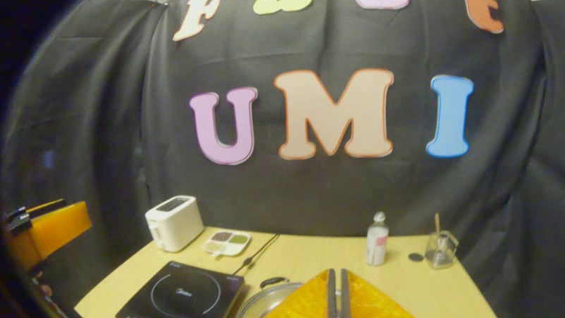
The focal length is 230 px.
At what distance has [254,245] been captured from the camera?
2.465 ft

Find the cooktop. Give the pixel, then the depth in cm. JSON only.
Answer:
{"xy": [183, 299], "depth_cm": 40.0}

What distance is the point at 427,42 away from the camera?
1.716ft

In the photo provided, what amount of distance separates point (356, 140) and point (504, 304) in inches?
40.85

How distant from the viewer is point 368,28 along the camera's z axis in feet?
1.865

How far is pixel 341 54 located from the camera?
61.3cm

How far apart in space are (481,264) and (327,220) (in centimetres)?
74.7

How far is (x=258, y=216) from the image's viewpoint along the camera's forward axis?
2.709ft

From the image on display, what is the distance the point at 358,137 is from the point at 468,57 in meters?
0.507

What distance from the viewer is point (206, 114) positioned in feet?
2.479

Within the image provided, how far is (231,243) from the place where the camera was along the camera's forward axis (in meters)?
0.739

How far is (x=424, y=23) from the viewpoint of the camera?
506mm

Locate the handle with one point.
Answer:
(272, 281)

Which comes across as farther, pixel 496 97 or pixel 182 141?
pixel 182 141

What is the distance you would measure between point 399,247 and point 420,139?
1.402 ft

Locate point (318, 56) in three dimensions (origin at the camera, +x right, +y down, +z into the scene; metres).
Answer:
(0.092, -0.360, 0.632)

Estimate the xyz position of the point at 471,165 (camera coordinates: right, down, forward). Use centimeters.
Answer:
(62.9, 1.1, 57.2)

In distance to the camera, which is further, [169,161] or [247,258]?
[169,161]
